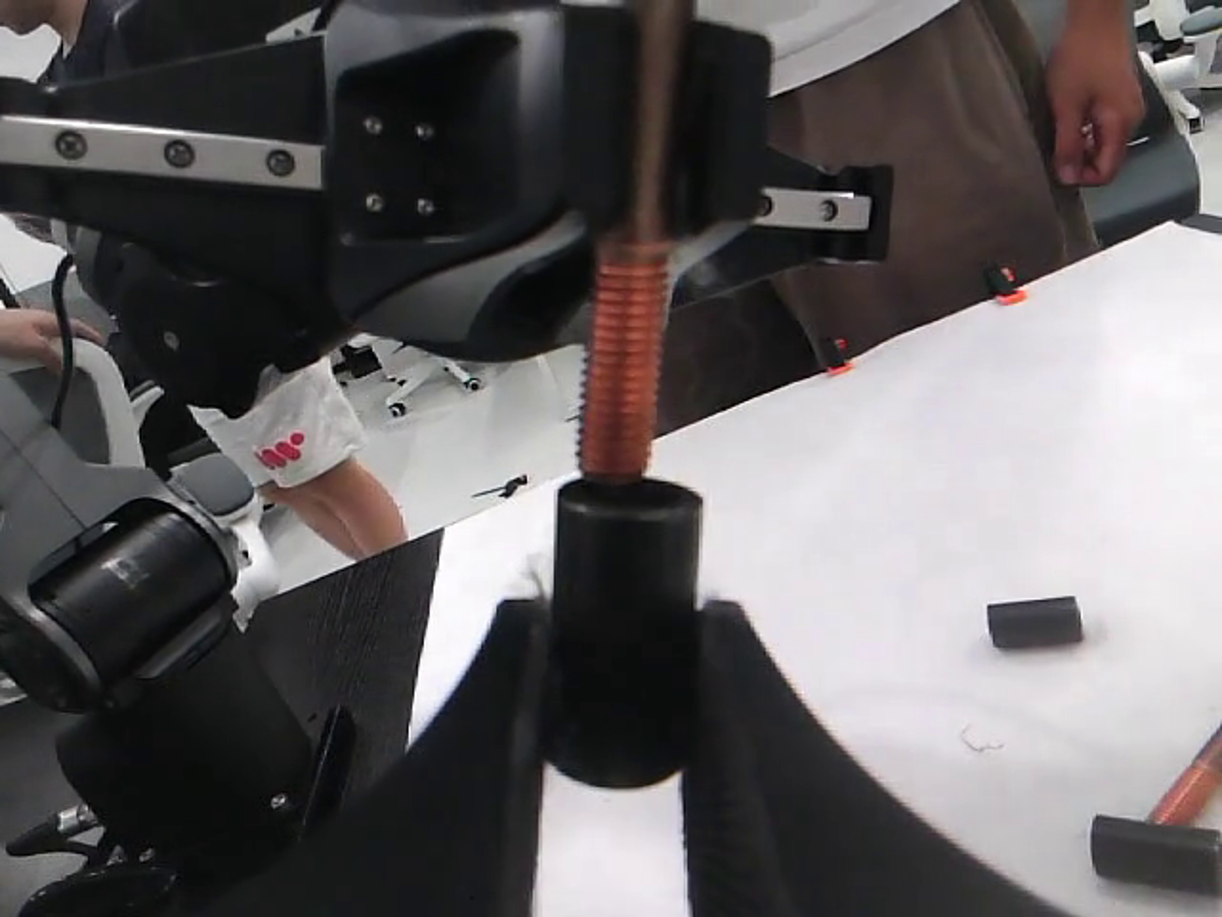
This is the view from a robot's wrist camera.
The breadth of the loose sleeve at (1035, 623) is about 0.018 m.
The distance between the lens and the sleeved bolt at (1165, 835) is 0.270 m.
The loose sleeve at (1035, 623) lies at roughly 0.370 m from the camera.
